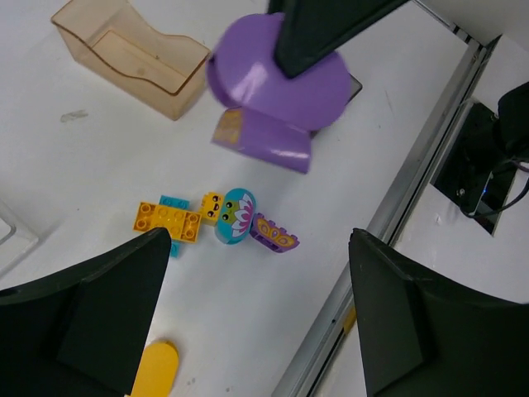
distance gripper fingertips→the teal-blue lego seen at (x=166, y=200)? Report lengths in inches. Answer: 8.9 in
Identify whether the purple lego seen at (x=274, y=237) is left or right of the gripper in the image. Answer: Right
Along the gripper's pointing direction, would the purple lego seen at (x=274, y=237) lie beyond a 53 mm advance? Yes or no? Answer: Yes
